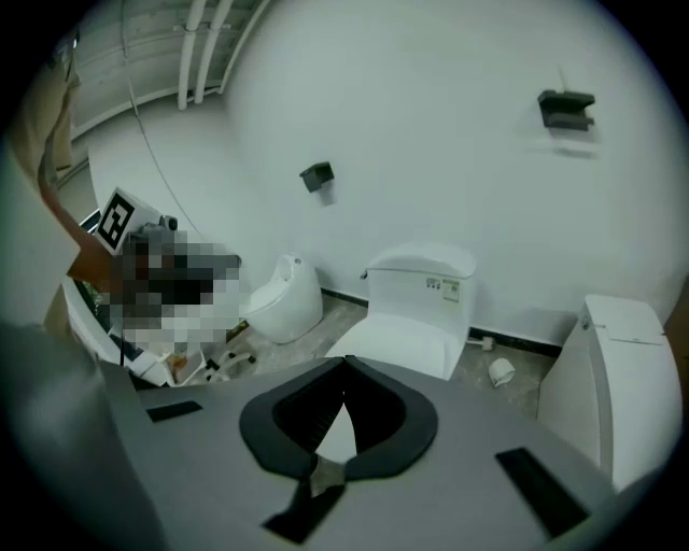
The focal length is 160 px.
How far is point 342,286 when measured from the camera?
4.652 feet

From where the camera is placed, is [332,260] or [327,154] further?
[332,260]

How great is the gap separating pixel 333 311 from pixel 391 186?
1.115m

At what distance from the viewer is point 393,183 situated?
0.648 meters

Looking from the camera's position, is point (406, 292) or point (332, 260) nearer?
point (406, 292)

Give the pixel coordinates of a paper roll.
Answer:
[501,371]

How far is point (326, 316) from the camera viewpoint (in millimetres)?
1411

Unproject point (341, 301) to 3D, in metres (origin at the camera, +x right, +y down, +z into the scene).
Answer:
(-0.029, 0.219, 1.536)

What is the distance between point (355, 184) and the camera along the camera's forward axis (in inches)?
30.32

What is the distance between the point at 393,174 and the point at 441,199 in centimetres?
23.3

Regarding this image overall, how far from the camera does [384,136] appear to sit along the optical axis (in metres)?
0.538

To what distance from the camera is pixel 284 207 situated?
1309 millimetres

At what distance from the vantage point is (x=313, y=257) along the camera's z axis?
57.57 inches

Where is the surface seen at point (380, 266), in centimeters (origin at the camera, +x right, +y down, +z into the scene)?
(12.8, -4.5, 57.4)

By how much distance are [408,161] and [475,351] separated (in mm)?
995

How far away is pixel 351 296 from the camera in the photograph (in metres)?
1.410

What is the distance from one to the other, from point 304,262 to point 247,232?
90.0 cm

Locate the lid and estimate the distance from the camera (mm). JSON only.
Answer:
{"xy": [404, 342], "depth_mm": 485}

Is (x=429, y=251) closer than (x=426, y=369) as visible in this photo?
No
